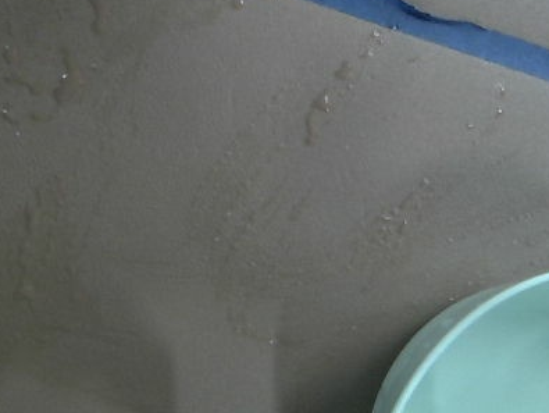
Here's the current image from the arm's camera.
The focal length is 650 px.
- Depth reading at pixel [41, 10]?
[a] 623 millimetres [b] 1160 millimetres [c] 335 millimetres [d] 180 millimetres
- d
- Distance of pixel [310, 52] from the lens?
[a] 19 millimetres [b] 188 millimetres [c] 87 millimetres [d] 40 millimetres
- b
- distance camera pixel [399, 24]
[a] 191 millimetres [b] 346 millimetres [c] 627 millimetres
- a
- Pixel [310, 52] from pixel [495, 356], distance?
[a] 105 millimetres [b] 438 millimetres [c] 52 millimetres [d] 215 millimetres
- a
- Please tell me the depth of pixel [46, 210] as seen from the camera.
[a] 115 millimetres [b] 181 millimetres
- b
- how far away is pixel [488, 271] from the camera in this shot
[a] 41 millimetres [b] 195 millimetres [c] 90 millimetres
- b
